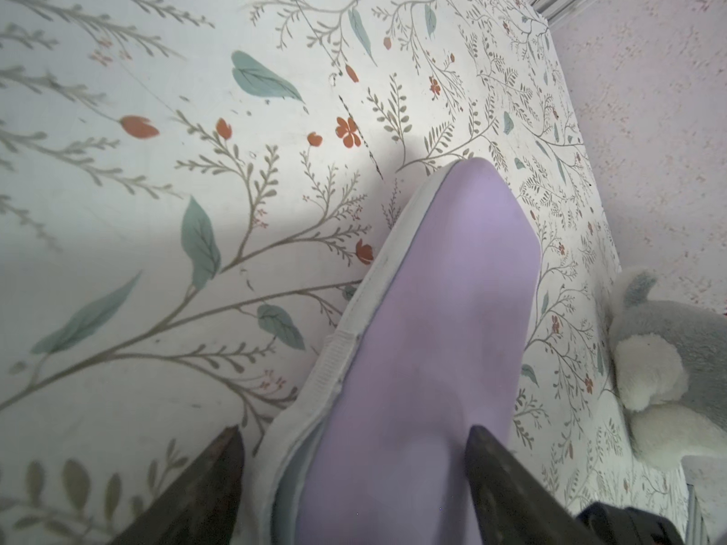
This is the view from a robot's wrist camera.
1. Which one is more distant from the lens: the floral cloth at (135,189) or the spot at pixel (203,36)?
I'd go with the spot at pixel (203,36).
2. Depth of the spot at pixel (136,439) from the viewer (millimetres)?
The camera is 84 millimetres from the spot at pixel (136,439).
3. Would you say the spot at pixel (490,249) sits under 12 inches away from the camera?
Yep
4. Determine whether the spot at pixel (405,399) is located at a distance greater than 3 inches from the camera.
Yep
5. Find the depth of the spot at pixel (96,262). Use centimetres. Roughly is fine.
Roughly 9 centimetres from the viewpoint.
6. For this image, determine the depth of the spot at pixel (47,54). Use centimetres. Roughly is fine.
That's 9 centimetres.
